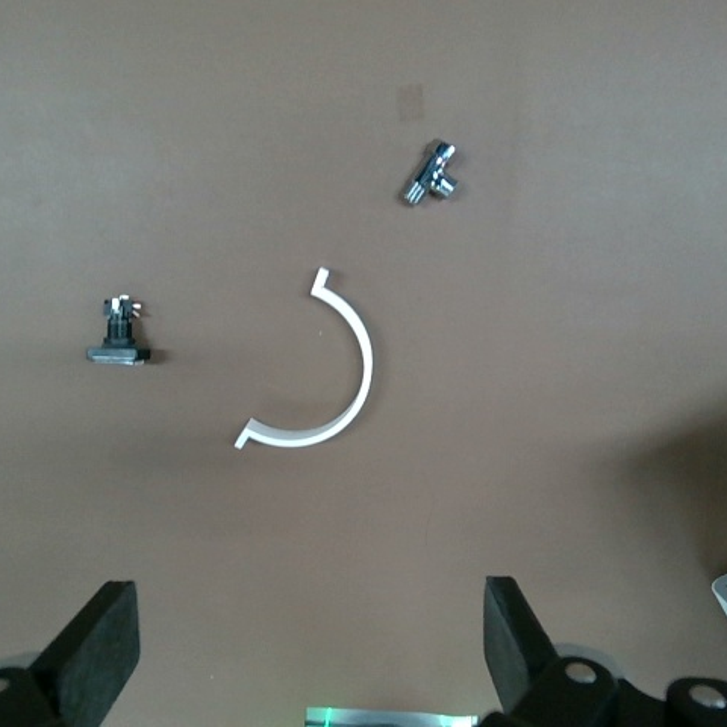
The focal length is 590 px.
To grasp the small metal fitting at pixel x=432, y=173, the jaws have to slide right.
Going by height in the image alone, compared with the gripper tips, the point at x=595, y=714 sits lower.
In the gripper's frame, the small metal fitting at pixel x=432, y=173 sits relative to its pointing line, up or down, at 8 inches up.
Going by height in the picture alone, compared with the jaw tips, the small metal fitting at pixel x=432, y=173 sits higher.
